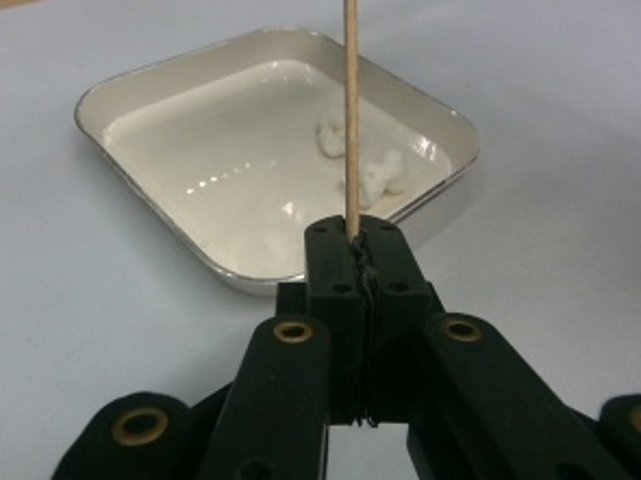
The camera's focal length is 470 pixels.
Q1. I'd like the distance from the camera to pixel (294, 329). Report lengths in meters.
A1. Roughly 0.074 meters.

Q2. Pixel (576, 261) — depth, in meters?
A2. Roughly 0.207 meters.

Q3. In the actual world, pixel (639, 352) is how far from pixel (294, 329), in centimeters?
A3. Roughly 16.6 centimeters.

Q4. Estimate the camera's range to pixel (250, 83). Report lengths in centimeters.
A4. Roughly 26.8 centimeters.

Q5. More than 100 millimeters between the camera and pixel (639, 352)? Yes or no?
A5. Yes.

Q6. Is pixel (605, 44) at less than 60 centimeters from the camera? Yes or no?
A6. Yes.

